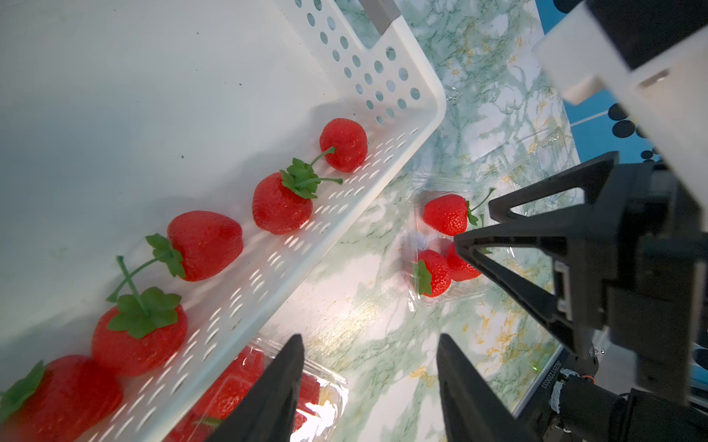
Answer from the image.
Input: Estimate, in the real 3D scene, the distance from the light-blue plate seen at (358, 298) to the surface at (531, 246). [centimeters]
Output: This photo doesn't show any light-blue plate.
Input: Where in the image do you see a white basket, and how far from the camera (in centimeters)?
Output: (382, 76), 18.2 centimeters
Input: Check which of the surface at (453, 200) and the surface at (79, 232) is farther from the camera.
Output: That's the surface at (453, 200).
